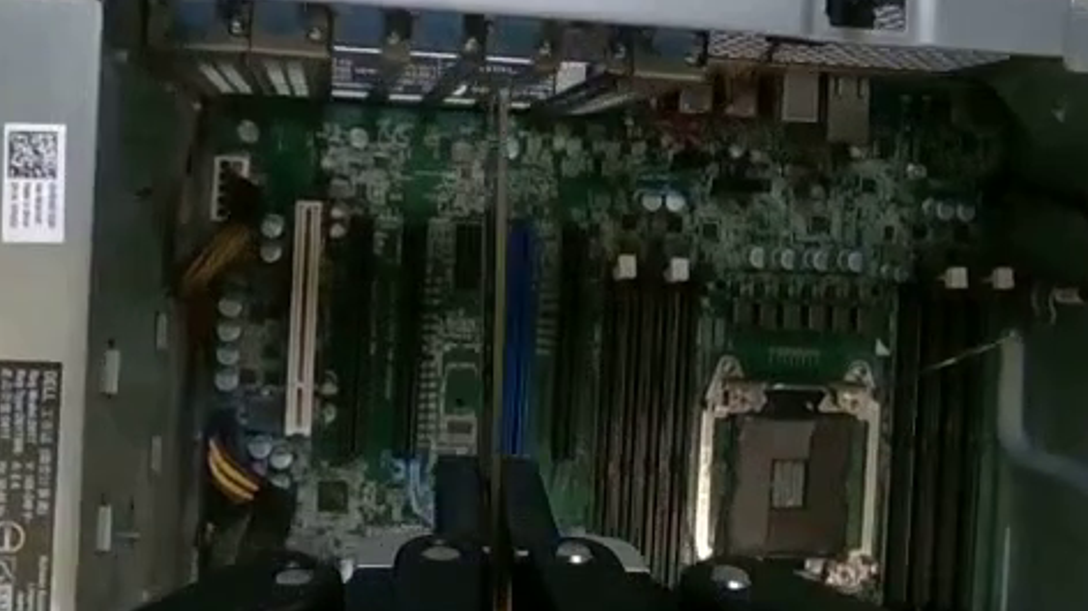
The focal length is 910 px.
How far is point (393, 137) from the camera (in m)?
0.351
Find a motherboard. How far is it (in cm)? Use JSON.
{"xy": [692, 266], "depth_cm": 36.0}
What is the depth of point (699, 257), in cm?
36.2
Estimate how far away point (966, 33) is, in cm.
21.3
